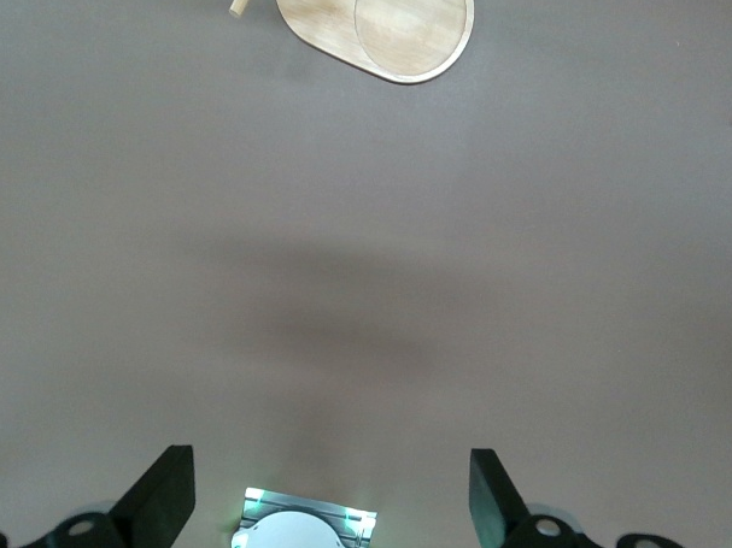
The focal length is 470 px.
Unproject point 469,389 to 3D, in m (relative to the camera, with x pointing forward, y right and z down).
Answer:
(0.624, 0.139, 0.155)

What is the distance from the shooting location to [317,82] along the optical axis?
0.527m

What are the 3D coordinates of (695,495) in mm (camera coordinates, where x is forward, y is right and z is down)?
(659, 469, 316)

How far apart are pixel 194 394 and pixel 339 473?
0.768ft

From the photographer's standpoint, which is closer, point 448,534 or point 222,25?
point 222,25

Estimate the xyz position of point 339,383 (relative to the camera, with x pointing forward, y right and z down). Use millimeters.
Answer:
(628, -36, 148)

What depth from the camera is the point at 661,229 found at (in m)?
0.559

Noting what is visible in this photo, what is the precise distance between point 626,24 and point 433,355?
1.430 ft

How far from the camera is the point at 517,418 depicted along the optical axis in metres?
0.634

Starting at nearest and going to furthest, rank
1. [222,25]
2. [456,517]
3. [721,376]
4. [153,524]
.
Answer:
[153,524]
[222,25]
[721,376]
[456,517]

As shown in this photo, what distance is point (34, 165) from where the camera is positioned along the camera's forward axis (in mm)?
560

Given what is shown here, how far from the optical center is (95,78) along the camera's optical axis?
53.2 cm

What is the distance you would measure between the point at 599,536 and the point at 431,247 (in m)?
0.512

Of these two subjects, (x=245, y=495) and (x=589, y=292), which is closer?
(x=589, y=292)

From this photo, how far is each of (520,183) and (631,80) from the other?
160 mm

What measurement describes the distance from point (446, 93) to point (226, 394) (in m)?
0.478

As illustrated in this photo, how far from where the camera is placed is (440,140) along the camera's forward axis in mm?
540

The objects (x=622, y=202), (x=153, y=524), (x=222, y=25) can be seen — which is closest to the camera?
(x=153, y=524)

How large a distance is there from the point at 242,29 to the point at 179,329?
374 mm

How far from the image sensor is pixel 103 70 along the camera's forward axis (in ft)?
1.736

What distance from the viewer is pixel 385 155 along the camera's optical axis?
0.546 metres

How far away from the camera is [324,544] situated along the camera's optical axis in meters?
0.658
